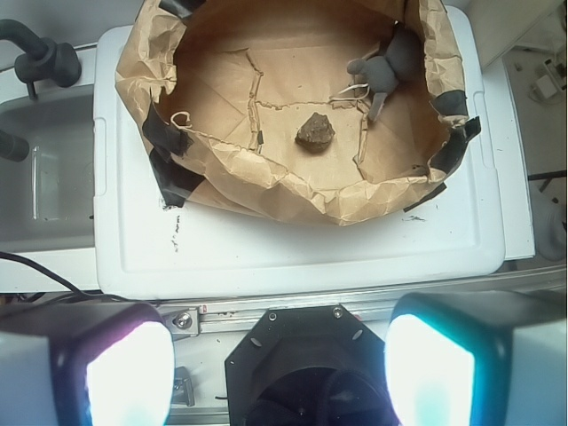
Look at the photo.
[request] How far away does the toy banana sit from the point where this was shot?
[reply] No toy banana visible
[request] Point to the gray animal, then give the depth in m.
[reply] <383, 73>, 0.265 m
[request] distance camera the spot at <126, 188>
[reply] 0.296 m
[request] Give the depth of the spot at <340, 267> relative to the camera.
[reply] 0.287 m
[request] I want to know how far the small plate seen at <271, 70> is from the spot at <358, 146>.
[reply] Not in the image
